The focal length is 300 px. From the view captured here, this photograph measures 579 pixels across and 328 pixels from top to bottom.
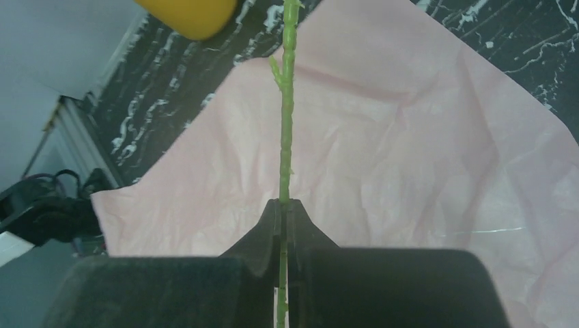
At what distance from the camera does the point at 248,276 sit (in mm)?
40

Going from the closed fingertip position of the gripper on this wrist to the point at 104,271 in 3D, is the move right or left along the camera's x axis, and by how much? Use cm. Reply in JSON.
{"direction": "left", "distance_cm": 1.9}

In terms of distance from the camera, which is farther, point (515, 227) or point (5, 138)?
point (5, 138)

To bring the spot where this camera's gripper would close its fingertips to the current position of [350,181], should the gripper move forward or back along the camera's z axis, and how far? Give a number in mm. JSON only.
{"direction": "forward", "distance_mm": 168}

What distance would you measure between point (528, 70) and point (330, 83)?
0.607ft

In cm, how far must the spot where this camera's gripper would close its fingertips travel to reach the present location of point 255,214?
23.0

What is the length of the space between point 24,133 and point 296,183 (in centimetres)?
65.9

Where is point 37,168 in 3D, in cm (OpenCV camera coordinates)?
(-57.5, 0.3, 66.7)

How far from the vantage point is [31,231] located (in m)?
0.399

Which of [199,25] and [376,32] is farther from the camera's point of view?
[199,25]

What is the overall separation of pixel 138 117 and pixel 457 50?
486 millimetres

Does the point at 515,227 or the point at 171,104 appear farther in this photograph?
the point at 171,104

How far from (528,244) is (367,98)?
19.5cm

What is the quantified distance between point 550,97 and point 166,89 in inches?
19.37

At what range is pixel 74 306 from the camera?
0.030 metres

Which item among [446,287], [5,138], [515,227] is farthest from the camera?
[5,138]

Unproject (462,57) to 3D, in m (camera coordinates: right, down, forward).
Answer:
(0.167, -0.107, 0.284)

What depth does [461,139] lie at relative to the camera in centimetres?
27.5

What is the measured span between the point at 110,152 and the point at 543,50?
627 millimetres

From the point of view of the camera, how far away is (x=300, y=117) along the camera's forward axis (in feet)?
1.162

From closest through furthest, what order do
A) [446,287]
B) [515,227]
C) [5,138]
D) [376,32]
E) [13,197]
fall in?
[446,287] → [515,227] → [376,32] → [13,197] → [5,138]

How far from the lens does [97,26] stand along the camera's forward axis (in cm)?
58.9

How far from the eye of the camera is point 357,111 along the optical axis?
32.3cm

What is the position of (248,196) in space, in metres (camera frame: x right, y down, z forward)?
(-0.054, 0.038, 0.380)

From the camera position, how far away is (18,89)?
57.9 centimetres

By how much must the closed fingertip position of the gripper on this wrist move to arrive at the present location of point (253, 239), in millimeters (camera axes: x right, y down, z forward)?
(-9, 3, -58)

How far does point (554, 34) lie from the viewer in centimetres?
25.6
